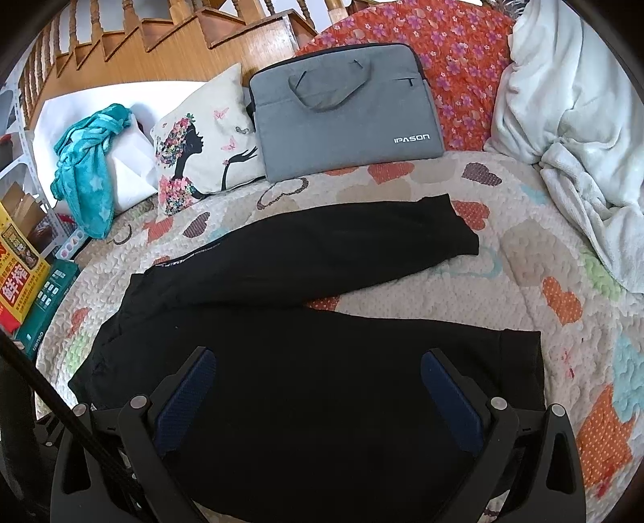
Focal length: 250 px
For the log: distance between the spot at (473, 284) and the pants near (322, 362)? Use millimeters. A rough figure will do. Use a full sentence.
In the real scene, the spot at (473, 284) and the pants near (322, 362) are separated by 156 millimeters, point to point.

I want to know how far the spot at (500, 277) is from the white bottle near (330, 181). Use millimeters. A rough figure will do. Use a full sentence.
I can't spot any white bottle.

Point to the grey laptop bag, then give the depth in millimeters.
(346, 124), 423 millimeters

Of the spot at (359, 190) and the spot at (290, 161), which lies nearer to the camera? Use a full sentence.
Of the spot at (359, 190) and the spot at (290, 161), nearest the camera position is the spot at (359, 190).

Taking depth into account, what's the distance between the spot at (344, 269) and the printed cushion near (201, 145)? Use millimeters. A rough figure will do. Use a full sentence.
Between the spot at (344, 269) and the printed cushion near (201, 145), the distance is 502 millimeters.

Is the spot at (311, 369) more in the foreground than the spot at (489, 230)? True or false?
true

